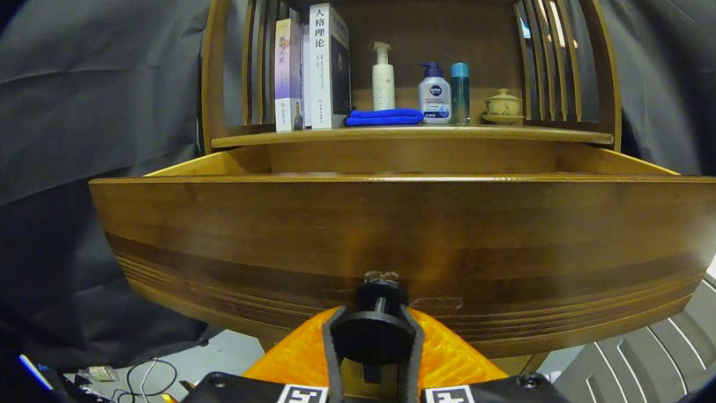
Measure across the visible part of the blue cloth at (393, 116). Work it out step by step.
Physical span ≈ 13.2 cm
Opposite edges: (346, 118), (422, 116)
Span in the image = √((422 - 346)² + (118 - 116)²) = 76 px
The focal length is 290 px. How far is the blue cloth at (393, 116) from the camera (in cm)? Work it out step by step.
Distance = focal length × physical span / span in the image = 290 × 13.2 / 76 = 50.4 cm
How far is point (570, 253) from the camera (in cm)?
12.6
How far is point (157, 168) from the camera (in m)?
0.71
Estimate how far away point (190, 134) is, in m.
0.78
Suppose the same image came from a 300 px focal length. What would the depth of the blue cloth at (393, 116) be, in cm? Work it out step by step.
Distance = focal length × physical span / span in the image = 300 × 13.2 / 76 = 52.1 cm
